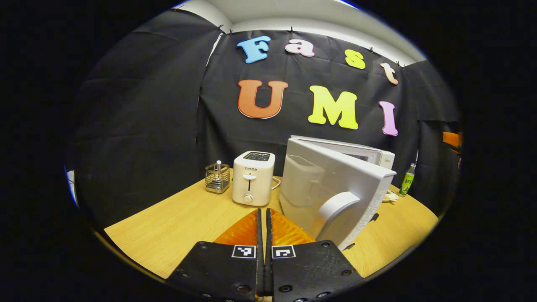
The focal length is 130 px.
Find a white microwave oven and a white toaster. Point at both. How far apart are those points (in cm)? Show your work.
White microwave oven: at (377, 156), depth ≈ 34.2 cm
White toaster: at (254, 162), depth ≈ 38.3 cm
Gap across the image ≈ 41.3 cm
Depth gap = 38.3 − 34.2 = 4.1 cm
Straight-line distance = √(gap across the image² + depth gap²) = √(41.3² + 4.1²) = 41.5 cm
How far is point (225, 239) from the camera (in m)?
0.079
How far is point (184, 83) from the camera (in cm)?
61.9
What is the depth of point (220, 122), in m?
0.804
